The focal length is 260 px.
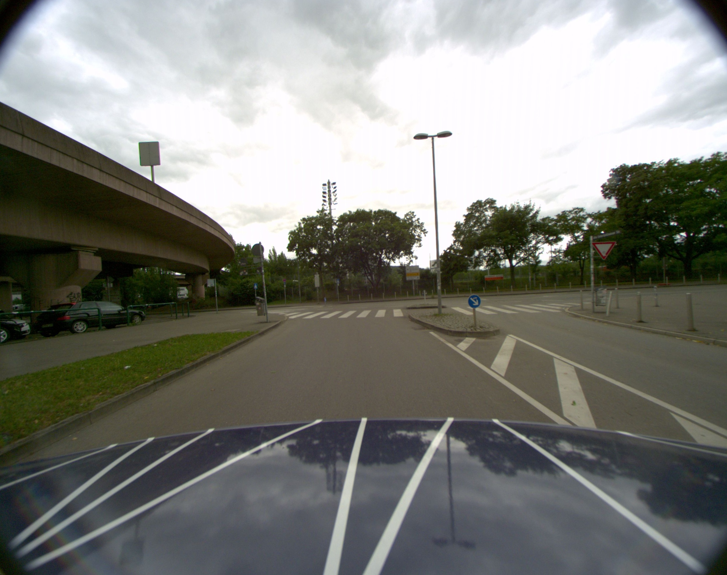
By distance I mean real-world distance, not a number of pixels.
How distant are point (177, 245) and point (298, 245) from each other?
43.3 ft

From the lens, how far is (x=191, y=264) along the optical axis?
30467 millimetres

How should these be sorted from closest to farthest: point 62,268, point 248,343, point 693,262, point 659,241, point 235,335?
point 248,343, point 235,335, point 62,268, point 659,241, point 693,262

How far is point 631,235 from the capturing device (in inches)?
1304

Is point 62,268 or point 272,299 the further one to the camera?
point 272,299

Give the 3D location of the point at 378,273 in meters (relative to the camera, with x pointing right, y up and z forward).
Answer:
(1.99, 2.42, 37.58)

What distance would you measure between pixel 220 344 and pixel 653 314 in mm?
15386

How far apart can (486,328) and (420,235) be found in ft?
111

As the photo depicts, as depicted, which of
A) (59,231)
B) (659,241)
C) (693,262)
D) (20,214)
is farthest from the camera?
(693,262)

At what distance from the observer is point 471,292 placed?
1361 inches

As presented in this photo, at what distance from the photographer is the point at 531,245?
35.7 m

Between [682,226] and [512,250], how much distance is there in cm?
1872

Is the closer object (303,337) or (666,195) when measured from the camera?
(303,337)

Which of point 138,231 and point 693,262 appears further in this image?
point 693,262

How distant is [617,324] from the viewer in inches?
323

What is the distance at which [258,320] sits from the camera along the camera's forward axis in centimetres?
1400

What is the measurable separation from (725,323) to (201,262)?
42866 mm

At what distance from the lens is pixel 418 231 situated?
41.8 meters

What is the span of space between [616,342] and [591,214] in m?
37.5

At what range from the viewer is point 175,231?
22.2 m

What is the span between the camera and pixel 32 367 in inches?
222

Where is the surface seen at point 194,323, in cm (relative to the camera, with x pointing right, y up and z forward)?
(-882, -173, 1319)

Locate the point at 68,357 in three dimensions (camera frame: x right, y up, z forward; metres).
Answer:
(-7.55, -1.70, 6.51)
